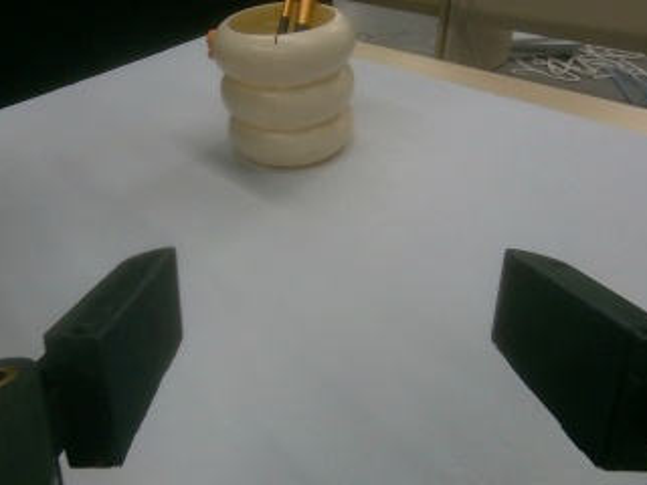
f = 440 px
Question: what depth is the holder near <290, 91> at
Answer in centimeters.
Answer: 29.8 centimeters, roughly.

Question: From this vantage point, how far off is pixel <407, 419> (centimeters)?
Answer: It's roughly 19.4 centimeters from the lens.

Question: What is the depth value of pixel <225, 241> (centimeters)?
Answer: That's 28.2 centimeters.

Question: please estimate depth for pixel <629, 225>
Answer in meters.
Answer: Maybe 0.283 meters.

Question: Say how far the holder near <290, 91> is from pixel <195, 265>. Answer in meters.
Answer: About 0.133 meters.

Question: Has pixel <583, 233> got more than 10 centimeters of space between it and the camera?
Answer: yes

